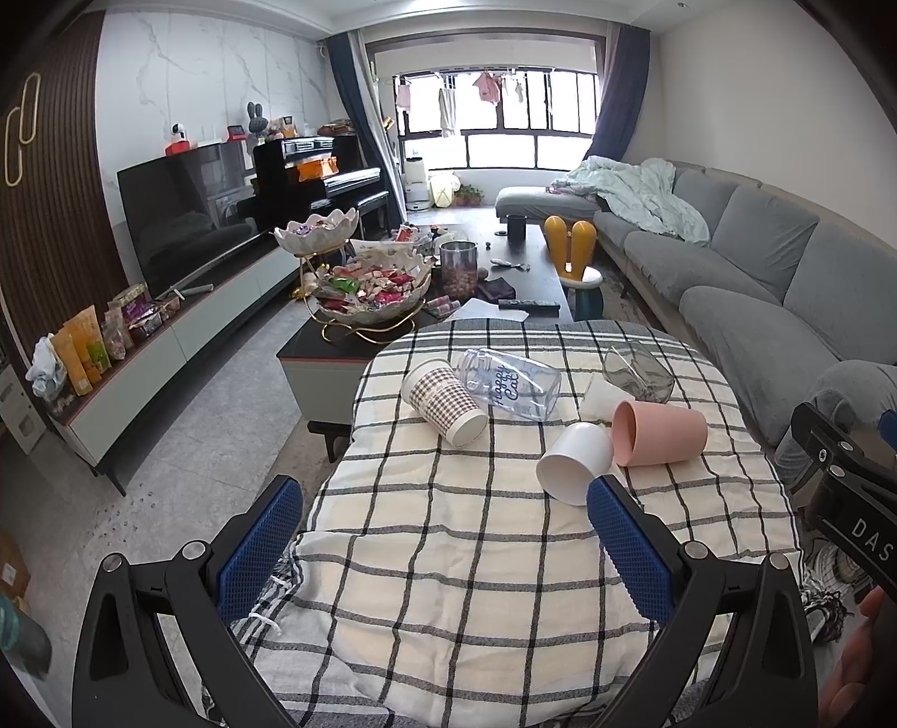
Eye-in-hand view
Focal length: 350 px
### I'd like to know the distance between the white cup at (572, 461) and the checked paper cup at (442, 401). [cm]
Around 15.5 cm, point to point.

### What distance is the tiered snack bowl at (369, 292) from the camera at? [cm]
75.4 cm, roughly.

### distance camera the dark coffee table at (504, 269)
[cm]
The depth is 108.1 cm.

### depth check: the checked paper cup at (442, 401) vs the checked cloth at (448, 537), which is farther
That would be the checked paper cup.

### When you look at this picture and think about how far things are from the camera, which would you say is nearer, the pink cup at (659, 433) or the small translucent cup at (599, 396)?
I'd say the pink cup.

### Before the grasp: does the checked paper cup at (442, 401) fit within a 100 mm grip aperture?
Yes.

